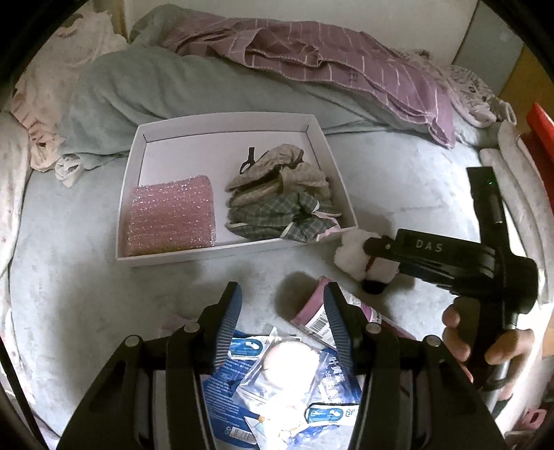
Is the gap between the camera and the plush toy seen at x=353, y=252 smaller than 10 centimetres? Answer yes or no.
no

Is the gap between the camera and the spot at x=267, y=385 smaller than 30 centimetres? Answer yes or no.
yes

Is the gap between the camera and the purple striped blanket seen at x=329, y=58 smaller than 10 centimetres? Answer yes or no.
no

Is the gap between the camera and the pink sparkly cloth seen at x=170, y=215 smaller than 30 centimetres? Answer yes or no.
yes

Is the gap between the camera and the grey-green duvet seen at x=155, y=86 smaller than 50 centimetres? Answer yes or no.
yes

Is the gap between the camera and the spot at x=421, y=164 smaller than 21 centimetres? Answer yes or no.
no

